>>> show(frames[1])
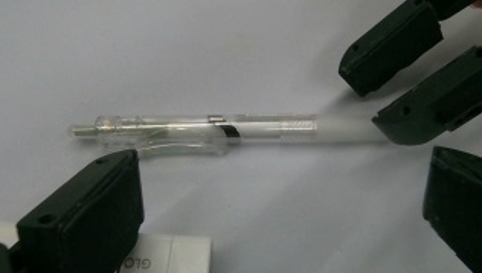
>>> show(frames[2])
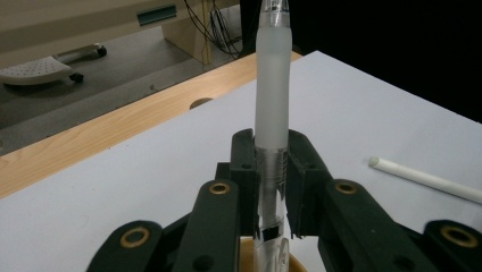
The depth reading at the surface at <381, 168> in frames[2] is 27.3 centimeters.
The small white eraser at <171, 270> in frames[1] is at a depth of 9.4 centimeters.
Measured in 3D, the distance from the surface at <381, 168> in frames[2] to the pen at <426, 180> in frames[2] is 4.4 centimeters.
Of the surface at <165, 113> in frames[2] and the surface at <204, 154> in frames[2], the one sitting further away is the surface at <165, 113> in frames[2].
